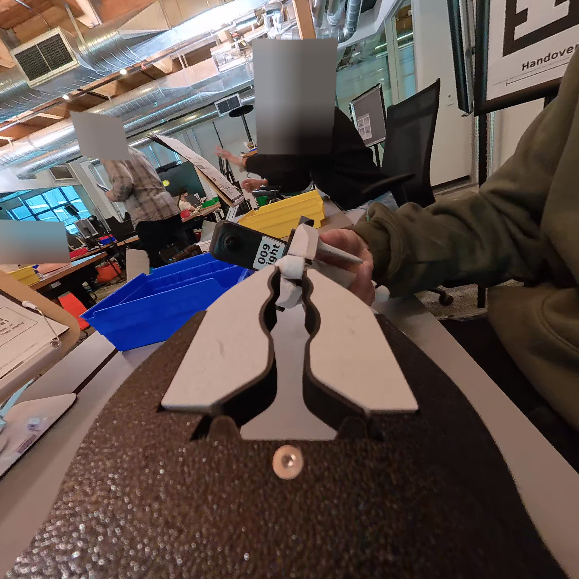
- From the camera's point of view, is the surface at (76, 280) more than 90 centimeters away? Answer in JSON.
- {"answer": true}
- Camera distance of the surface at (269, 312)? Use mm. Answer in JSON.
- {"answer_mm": 102}
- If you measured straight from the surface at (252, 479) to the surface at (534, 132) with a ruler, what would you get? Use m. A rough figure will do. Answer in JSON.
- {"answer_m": 0.44}
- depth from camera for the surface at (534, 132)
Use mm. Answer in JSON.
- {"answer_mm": 289}
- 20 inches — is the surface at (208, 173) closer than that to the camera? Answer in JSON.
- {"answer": false}
